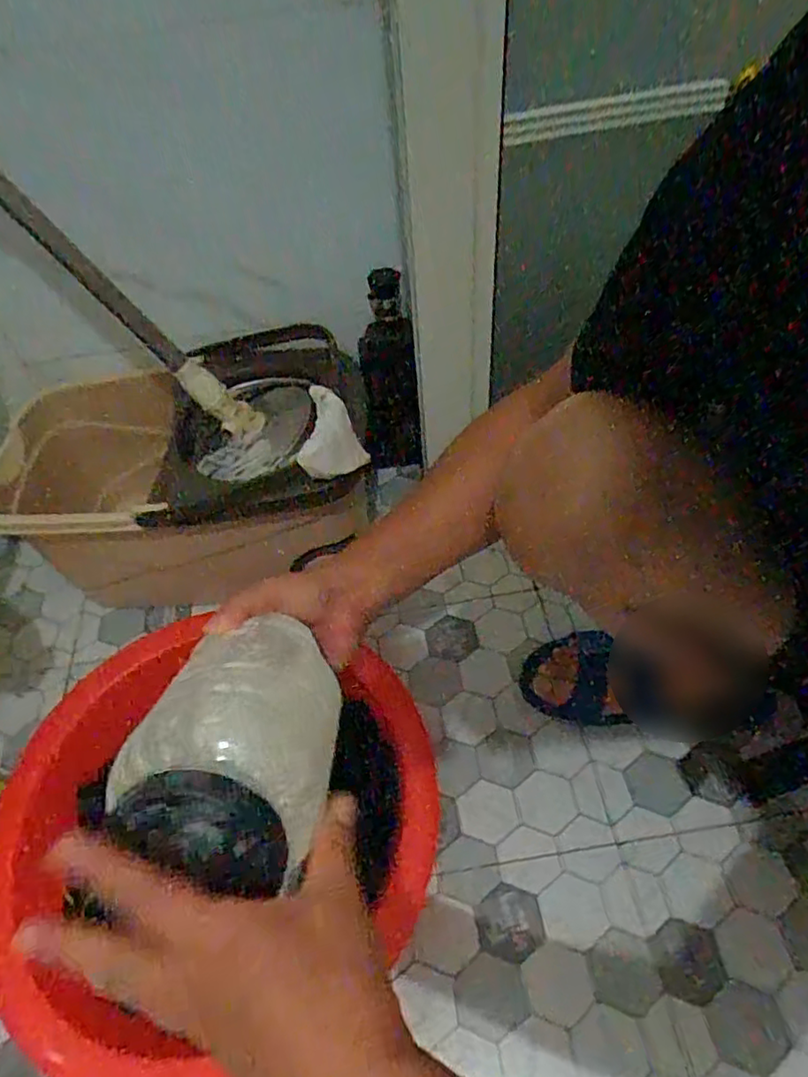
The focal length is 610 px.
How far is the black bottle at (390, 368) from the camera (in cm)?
78.8
